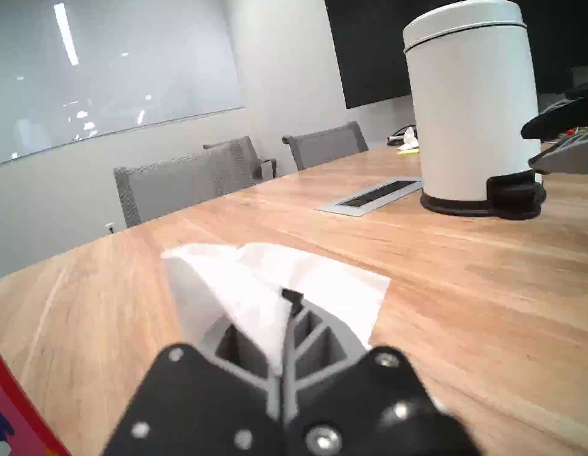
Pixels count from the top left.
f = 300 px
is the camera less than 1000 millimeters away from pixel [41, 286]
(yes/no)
Yes.
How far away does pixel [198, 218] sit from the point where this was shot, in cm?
Roughly 71.1 centimeters.
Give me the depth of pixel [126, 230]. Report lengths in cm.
I'd estimate 76.5 centimeters.
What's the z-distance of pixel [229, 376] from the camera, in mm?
The depth is 71 millimeters.
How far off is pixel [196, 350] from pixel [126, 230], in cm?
About 81.0 centimeters apart.
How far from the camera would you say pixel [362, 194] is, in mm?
Pixel [362, 194] sits about 594 millimeters away.
